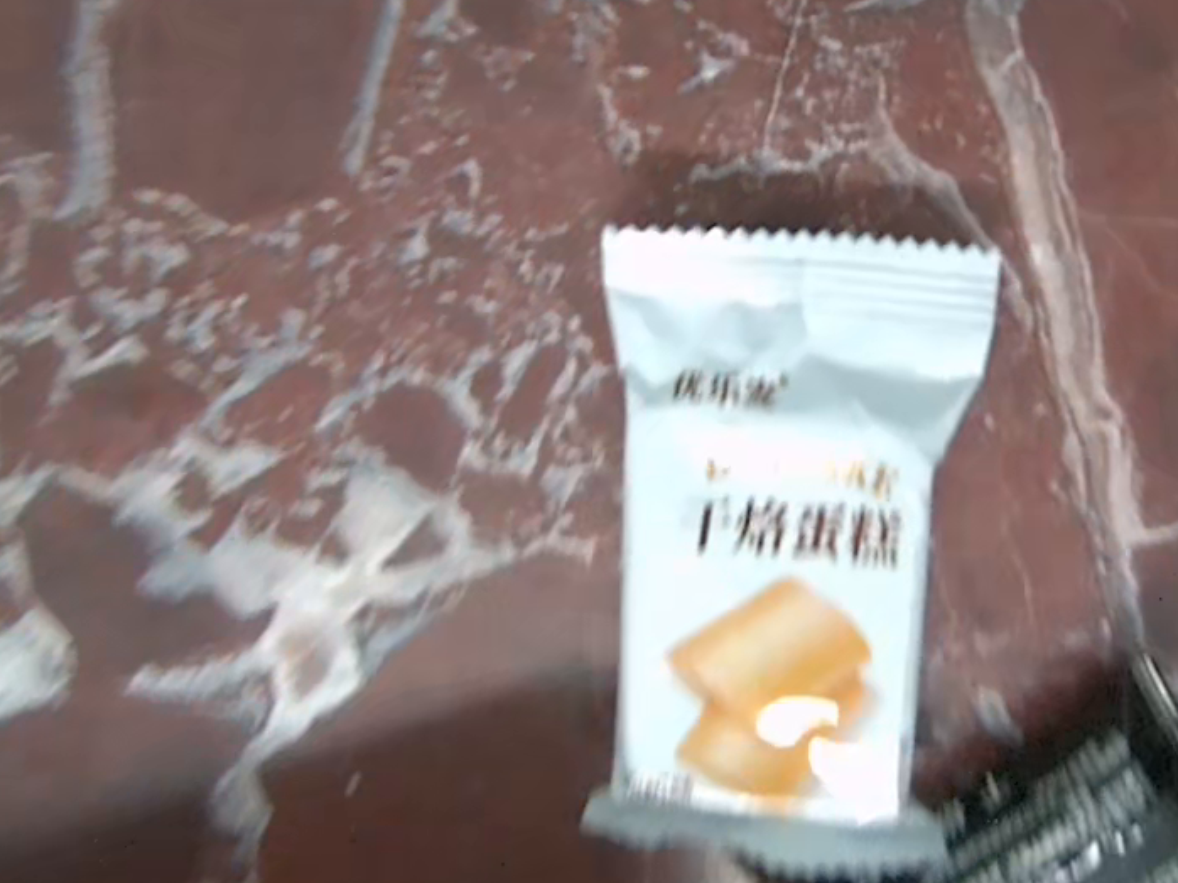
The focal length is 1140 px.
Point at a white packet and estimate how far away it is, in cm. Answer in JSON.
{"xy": [799, 348], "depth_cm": 16.1}
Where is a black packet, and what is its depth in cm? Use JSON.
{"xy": [1102, 855], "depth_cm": 17.1}
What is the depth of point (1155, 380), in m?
0.172
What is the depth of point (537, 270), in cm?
17.1
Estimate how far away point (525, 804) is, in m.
0.187
